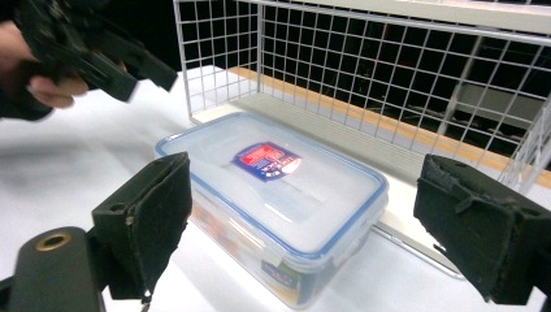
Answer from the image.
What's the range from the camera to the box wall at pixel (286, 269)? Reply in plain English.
The distance between the camera and the box wall at pixel (286, 269) comes out to 0.182m.
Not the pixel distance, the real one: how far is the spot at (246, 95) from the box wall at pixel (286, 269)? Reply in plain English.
The spot at (246, 95) and the box wall at pixel (286, 269) are 0.420m apart.
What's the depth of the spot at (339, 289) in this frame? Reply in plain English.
The distance from the camera to the spot at (339, 289) is 0.228m.
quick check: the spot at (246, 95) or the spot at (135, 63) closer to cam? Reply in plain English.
Of the spot at (246, 95) and the spot at (135, 63), the lower depth value goes to the spot at (135, 63).
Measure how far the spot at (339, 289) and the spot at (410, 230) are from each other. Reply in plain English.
Going straight from the spot at (339, 289) to the spot at (410, 230) covers 0.093m.
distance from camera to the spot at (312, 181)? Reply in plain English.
In this image, the depth of the spot at (312, 181) is roughly 0.234m.
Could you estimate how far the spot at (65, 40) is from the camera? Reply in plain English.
The spot at (65, 40) appears at a camera distance of 0.232m.
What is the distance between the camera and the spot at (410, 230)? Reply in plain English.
The spot at (410, 230) has a depth from the camera of 0.267m.
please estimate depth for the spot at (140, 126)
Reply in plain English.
The range from the camera to the spot at (140, 126) is 0.435m.
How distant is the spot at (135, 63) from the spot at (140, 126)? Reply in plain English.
As the crow flies, the spot at (140, 126) to the spot at (135, 63) is 0.152m.
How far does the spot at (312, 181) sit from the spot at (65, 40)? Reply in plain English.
Between the spot at (65, 40) and the spot at (312, 181), the distance is 0.235m.
